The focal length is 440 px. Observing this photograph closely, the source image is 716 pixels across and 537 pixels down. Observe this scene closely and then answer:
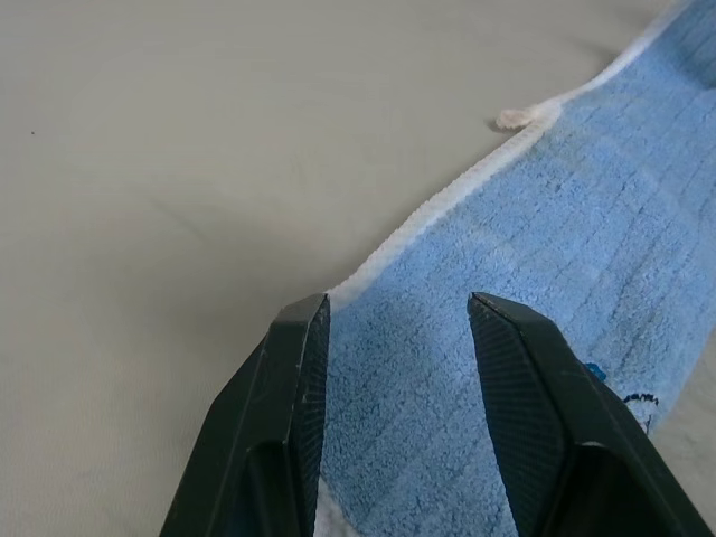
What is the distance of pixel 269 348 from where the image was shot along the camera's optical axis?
0.242 feet

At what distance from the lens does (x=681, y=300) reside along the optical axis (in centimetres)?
16.1

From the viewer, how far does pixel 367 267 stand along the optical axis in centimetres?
15.1

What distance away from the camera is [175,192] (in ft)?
0.551

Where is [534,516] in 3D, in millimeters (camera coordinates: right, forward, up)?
(27, 67, -38)

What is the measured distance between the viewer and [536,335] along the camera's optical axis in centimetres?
7.4

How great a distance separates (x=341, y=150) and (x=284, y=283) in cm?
7.4

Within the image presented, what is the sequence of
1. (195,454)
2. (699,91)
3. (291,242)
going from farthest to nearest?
(699,91)
(291,242)
(195,454)

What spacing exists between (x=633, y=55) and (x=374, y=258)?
0.695 feet

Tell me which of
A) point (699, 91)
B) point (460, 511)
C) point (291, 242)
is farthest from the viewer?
point (699, 91)

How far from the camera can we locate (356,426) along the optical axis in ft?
0.383

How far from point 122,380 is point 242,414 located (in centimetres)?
8.2

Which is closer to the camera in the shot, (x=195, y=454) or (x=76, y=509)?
(x=195, y=454)

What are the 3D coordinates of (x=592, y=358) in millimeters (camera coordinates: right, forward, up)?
(77, 143, -29)

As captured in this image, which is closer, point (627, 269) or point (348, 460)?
point (348, 460)

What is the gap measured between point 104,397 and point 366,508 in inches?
3.13

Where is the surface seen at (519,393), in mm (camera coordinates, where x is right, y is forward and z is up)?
(27, 73, -20)

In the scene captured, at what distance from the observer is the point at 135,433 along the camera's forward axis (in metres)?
0.120

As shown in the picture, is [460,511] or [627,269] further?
[627,269]

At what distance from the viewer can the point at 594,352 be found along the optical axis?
14.4 centimetres

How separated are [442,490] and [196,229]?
0.385 ft

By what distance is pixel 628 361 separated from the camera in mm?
145
